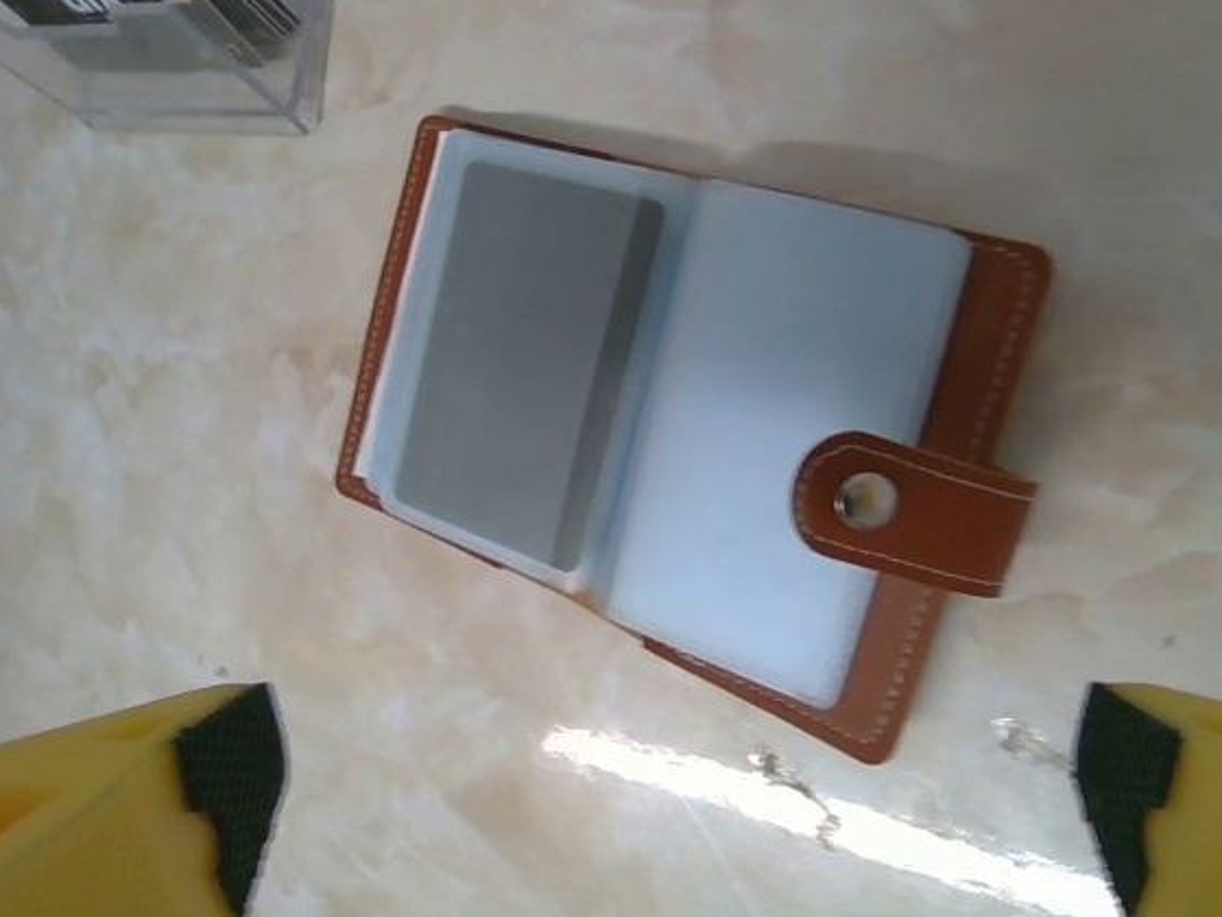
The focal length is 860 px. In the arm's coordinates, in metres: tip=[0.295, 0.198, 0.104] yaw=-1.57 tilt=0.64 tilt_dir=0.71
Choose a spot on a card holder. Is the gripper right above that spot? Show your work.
Card holder: at (945, 536)
Going straight down, the gripper lands at: (860, 593)
Gap right in the picture ~ 0.018 m
Gap up in the picture ~ 0.013 m
Picture right, in the arm's axes = (cos(yaw), sin(yaw)) = (cos(-1.57), sin(-1.57)) = (0.001, -1.000)
Picture up, in the arm's axes = (-sin(yaw), cos(yaw)) = (1.000, 0.001)
Move = gap right * picture right + gap up * picture up = 0.018 * (0.001, -1.000) + 0.013 * (1.000, 0.001) = (0.013, -0.018) m
Target = tip + move = (0.295, 0.198) + (0.013, -0.018) = (0.308, 0.180) m
Distance to move = sqrt(0.013**2 + (-0.018)**2) = 0.022 m
Lined up (within 0.02 m)? 0.022 >= 0.02, so no
